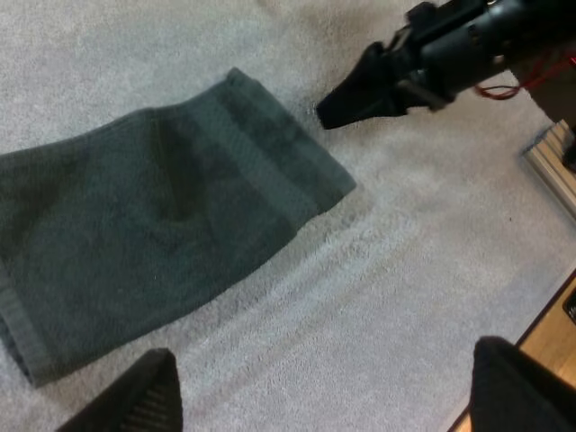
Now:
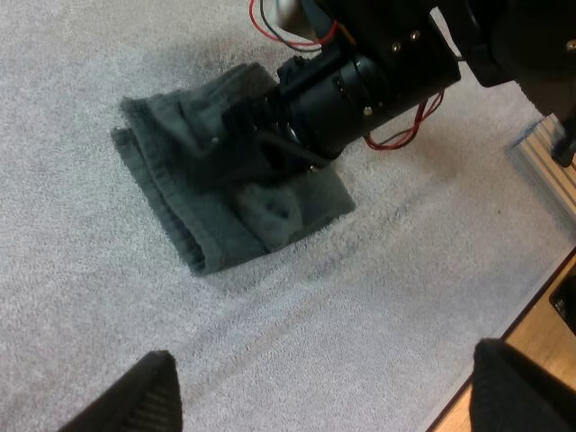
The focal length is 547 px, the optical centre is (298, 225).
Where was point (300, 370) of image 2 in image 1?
[312, 380]
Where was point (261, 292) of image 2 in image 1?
[272, 302]
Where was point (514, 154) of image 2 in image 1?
[524, 161]
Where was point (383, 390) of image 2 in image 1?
[396, 400]
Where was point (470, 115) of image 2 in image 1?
[479, 123]
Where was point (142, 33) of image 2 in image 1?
[153, 48]
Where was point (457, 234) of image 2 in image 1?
[468, 242]
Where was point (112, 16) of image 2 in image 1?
[124, 32]
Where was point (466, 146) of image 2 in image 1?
[476, 153]
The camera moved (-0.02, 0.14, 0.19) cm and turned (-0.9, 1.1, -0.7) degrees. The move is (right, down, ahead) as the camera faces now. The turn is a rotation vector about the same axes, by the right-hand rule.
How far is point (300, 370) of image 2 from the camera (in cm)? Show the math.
Same point in image 1: (312, 380)
Lens distortion: small
Without the rotation = (312, 380) rotated by (0.9, -1.1, 0.7) degrees = (300, 371)
Disparity in y = 371 - 370 = 1 px, too small to triangulate
Estimated depth ≈ 41.6 cm
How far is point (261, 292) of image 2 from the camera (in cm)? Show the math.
Same point in image 1: (272, 302)
Lens distortion: small
Without the rotation = (272, 302) rotated by (0.9, -1.1, 0.7) degrees = (261, 293)
Disparity in y = 293 - 292 = 1 px, too small to triangulate
Estimated depth ≈ 42.3 cm
